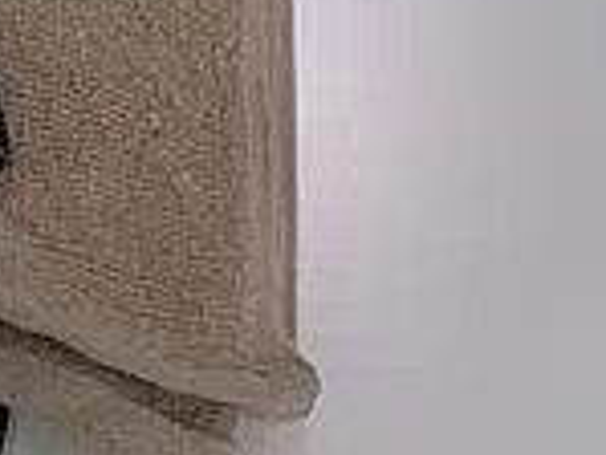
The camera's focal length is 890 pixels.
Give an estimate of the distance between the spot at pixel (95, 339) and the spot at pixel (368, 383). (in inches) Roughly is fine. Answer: My estimate is 4 inches.
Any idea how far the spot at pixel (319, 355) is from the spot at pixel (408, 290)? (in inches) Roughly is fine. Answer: About 2 inches.
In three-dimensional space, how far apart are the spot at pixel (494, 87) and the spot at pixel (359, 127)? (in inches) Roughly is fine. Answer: Approximately 3 inches.
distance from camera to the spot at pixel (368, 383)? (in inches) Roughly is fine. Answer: The spot at pixel (368, 383) sits about 10 inches away.
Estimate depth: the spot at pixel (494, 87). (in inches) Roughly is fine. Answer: 14 inches from the camera.
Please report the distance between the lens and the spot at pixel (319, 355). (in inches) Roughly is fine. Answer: About 10 inches from the camera.
